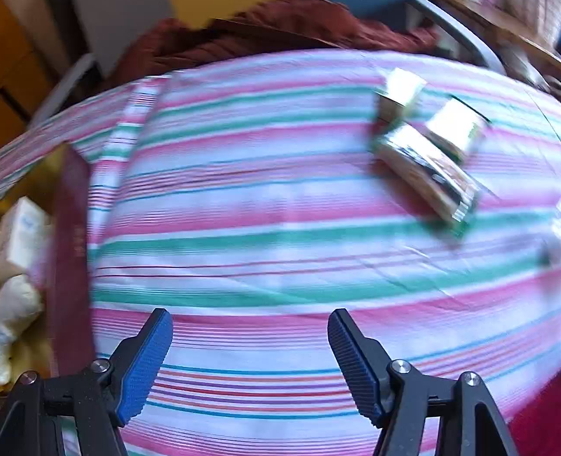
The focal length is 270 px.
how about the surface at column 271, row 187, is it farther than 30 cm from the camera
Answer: no
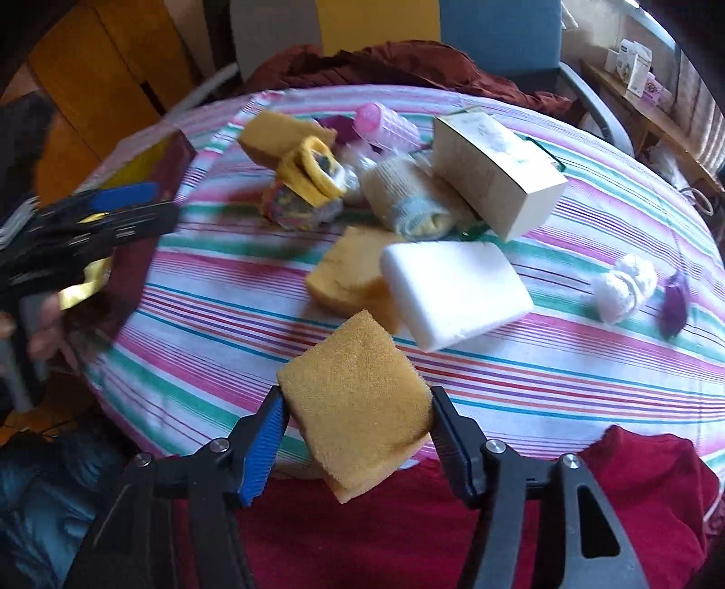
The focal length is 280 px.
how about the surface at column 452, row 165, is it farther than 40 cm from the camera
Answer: no
